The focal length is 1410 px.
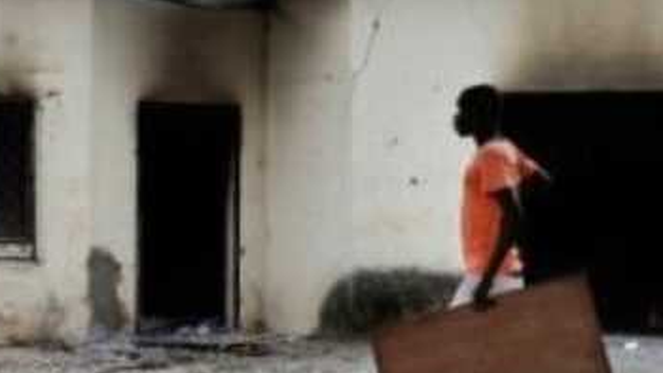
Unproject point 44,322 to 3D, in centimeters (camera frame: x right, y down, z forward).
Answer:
(-233, 111, 1165)

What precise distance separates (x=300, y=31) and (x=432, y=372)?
6.95 metres

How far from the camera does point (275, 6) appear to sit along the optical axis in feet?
40.7

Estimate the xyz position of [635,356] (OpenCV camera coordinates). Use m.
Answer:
(2.34, 1.31, 10.75)

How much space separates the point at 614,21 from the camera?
1133 centimetres

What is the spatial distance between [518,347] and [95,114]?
663 cm

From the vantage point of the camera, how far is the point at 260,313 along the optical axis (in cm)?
1255

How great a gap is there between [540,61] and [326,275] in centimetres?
261

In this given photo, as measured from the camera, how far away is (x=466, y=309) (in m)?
5.67

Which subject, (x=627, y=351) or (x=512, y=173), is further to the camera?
(x=627, y=351)

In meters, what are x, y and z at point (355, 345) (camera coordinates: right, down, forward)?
(0.20, 1.32, 11.70)

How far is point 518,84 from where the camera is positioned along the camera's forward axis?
1157 centimetres

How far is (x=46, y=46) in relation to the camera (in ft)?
38.3

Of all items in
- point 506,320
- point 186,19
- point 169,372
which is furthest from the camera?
point 186,19

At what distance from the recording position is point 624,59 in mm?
11327

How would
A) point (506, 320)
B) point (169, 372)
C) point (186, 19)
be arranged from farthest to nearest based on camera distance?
point (186, 19) → point (169, 372) → point (506, 320)

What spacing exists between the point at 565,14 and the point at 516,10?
16.2 inches

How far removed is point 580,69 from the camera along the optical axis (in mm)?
11413

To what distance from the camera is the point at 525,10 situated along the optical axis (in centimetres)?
1155

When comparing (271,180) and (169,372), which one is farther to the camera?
(271,180)

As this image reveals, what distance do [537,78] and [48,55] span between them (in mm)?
4015

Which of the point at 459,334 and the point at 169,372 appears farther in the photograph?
the point at 169,372

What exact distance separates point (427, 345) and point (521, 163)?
88 cm
